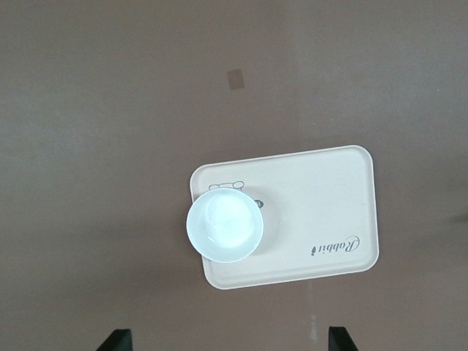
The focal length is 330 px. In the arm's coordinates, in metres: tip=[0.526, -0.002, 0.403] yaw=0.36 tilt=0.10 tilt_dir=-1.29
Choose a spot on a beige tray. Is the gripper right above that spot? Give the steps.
Beige tray: pixel (318, 196)
Going straight down, the gripper lands at: (248, 204)
Gap right in the picture ≈ 0.120 m
Gap up in the picture ≈ 0.003 m
Picture right, in the arm's axes = (cos(yaw), sin(yaw)) = (cos(0.36), sin(0.36)) = (0.936, 0.352)
Picture up, in the arm's axes = (-sin(yaw), cos(yaw)) = (-0.352, 0.936)
Move = gap right × picture right + gap up × picture up = 0.120 × (0.936, 0.352) + 0.003 × (-0.352, 0.936) = (0.111, 0.045) m
Goal = tip + move = (0.526, -0.002) + (0.111, 0.045) = (0.637, 0.043) m
Length of the move = √(0.111² + 0.045²) = 0.120 m
Lined up (within 0.02 m)? 0.120 ≥ 0.02, so no
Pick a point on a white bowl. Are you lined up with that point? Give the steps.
White bowl: pixel (225, 225)
Going straight down, the gripper lands at: (248, 204)
Gap right in the picture ≈ -0.040 m
Gap up in the picture ≈ -0.038 m
Picture right, in the arm's axes = (cos(yaw), sin(yaw)) = (cos(0.36), sin(0.36)) = (0.936, 0.352)
Picture up, in the arm's axes = (-sin(yaw), cos(yaw)) = (-0.352, 0.936)
Move = gap right × picture right + gap up × picture up = -0.040 × (0.936, 0.352) + (-0.038) × (-0.352, 0.936) = (-0.024, -0.050) m
Goal = tip + move = (0.526, -0.002) + (-0.024, -0.050) = (0.502, -0.052) m
Length of the move = √((-0.024)² + (-0.050)²) = 0.055 m
Lined up (within 0.02 m)? 0.055 ≥ 0.02, so no
